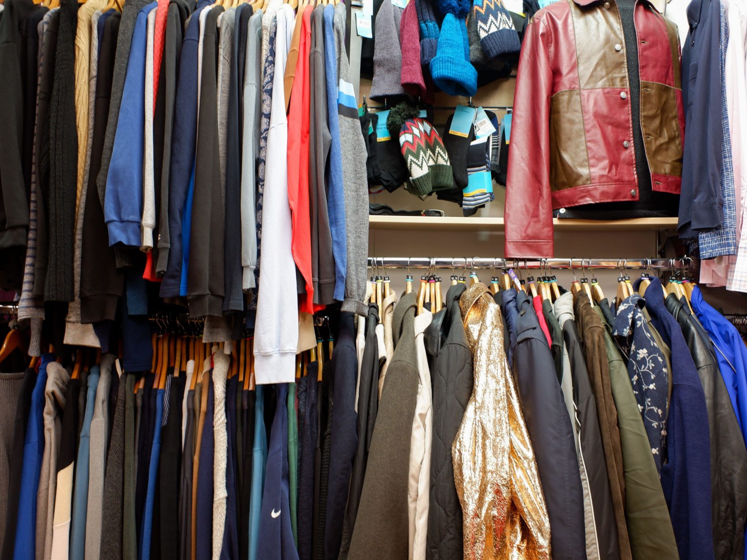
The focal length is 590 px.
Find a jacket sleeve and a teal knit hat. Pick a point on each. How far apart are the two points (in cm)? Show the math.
Jacket sleeve: at (530, 151), depth: about 158.9 cm
Teal knit hat: at (453, 60), depth: about 154.8 cm
Gap in the image plane: about 31.6 cm
Depth gap = 158.9 - 154.8 = 4.1 cm
Straight-line distance = sqrt(gap in the image plane^2 + depth gap^2) = sqrt(31.6^2 + 4.1^2) = 31.9 cm
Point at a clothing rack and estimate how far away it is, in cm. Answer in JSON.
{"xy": [538, 264], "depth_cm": 161.4}
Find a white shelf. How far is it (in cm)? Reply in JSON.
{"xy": [499, 224], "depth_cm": 163.2}
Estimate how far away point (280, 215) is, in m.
1.222
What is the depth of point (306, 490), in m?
1.328
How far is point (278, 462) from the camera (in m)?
1.294
